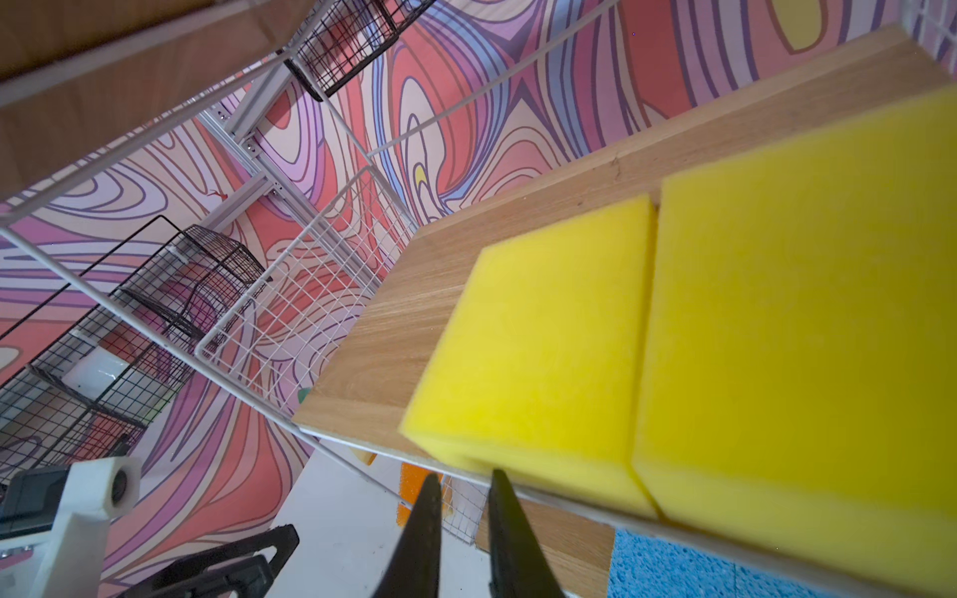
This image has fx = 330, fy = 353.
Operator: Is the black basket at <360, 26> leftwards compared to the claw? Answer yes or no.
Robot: yes
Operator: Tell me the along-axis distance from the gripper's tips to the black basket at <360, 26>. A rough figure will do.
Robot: Close to 40 centimetres.
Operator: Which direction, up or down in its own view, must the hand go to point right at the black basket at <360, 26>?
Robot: In the picture, up.
